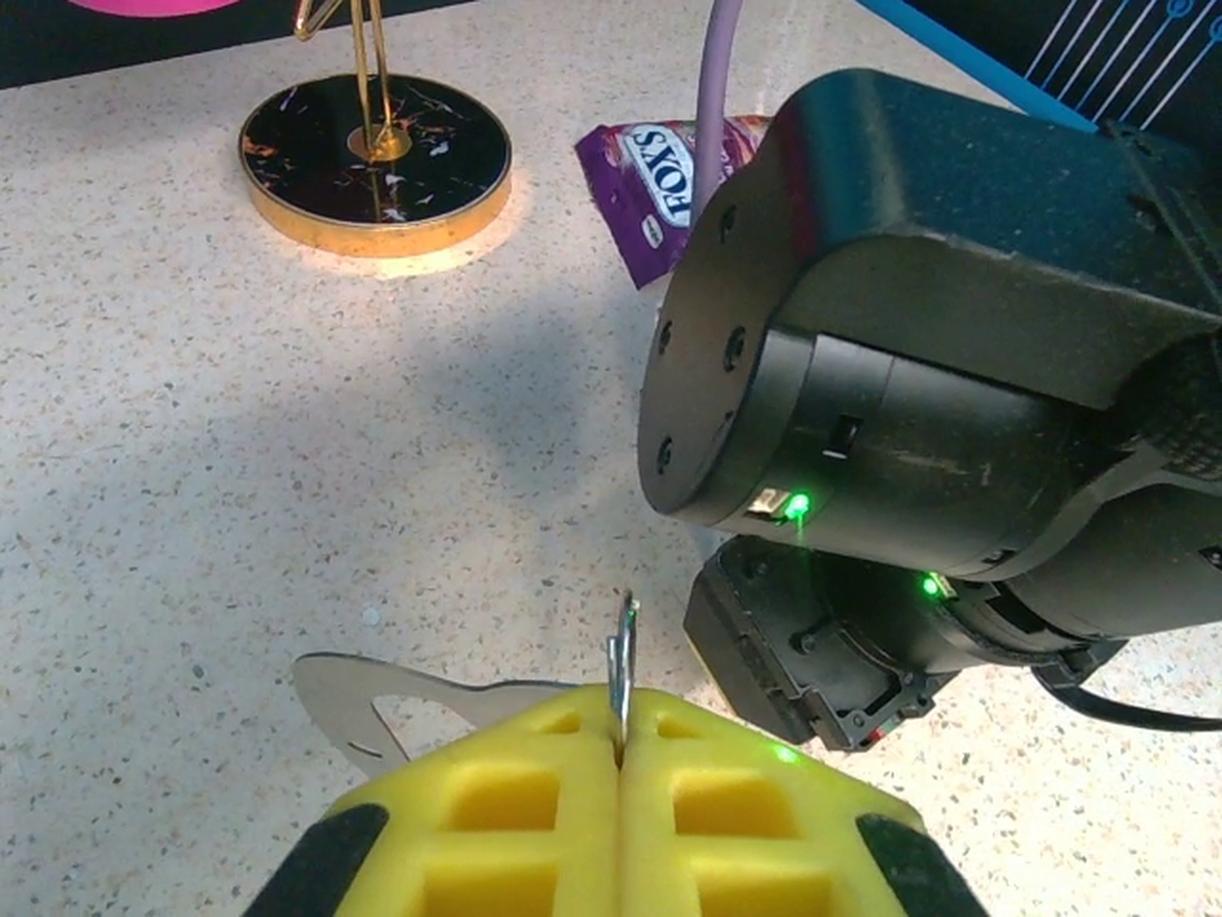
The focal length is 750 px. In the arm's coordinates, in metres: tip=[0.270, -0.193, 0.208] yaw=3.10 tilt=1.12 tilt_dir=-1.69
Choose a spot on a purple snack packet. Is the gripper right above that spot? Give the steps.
Purple snack packet: at (634, 163)
Spot straight below the gripper: (525, 900)
Error right in the image: about 0.032 m
Error up in the image: about 0.388 m
Image right, in the arm's axes = (cos(yaw), sin(yaw)) = (cos(3.10), sin(3.10)) = (-0.999, 0.042)
Image up, in the arm's axes = (-sin(yaw), cos(yaw)) = (-0.042, -0.999)
Move = error right * image right + error up * image up = 0.032 * (-0.999, 0.042) + 0.388 * (-0.042, -0.999) = (-0.048, -0.386) m
Goal = tip + move = (0.270, -0.193) + (-0.048, -0.386) = (0.222, -0.579) m
Length of the move = sqrt((-0.048)^2 + (-0.386)^2) = 0.389 m
Lined up (within 0.02 m)? 0.389 >= 0.02, so no
